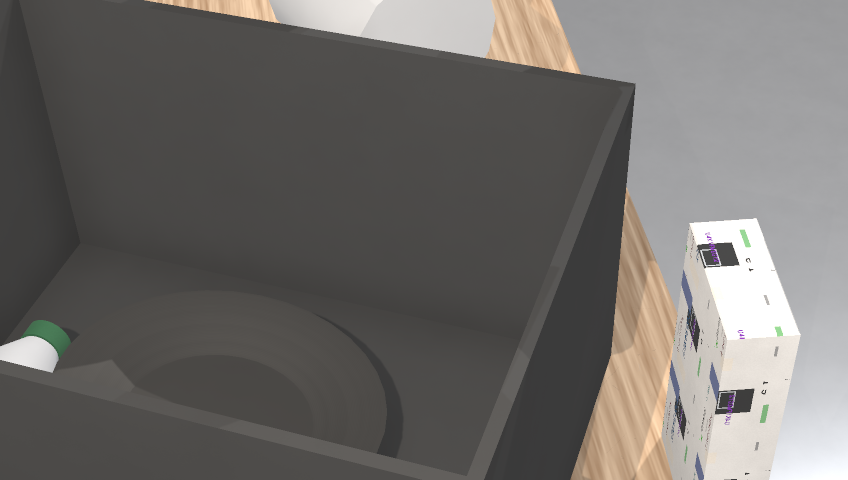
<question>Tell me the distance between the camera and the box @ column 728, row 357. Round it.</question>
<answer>Approx. 28 in</answer>
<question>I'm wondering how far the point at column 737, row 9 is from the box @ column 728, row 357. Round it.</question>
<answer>Approx. 68 in</answer>
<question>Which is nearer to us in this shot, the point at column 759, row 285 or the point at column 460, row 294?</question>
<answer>The point at column 759, row 285</answer>
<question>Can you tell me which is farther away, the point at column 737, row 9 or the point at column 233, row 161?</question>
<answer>The point at column 737, row 9</answer>
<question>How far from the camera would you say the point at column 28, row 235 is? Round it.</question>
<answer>Approx. 38 in</answer>
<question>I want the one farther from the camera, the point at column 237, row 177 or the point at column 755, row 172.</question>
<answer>The point at column 755, row 172</answer>
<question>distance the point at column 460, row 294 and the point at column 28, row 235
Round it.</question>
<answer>Approx. 12 in</answer>
